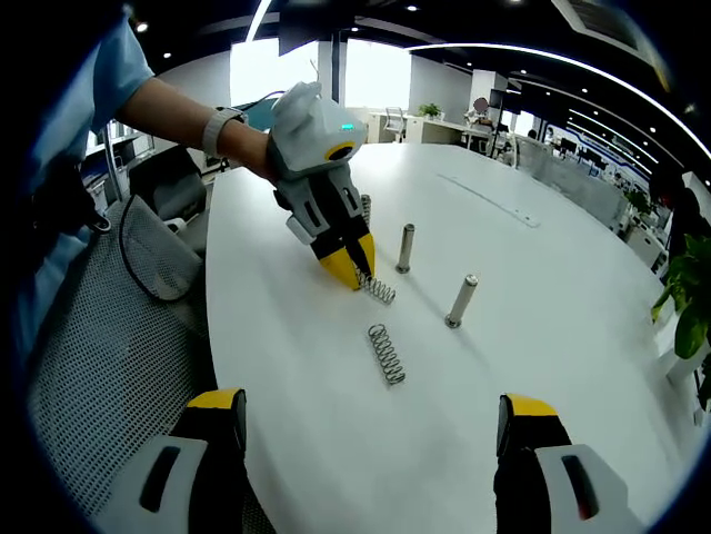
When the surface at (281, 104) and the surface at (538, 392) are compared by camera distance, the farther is the surface at (538, 392).
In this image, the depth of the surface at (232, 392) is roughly 9.2 centimetres.
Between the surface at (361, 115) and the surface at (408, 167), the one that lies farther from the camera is the surface at (361, 115).
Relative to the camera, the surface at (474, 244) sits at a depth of 32.9 centimetres.
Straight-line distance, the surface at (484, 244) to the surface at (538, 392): 23.7 centimetres.
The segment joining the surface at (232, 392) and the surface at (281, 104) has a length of 18.9 centimetres.
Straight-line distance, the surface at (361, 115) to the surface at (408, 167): 424.7 centimetres.
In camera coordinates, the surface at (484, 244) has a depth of 33.0 centimetres.
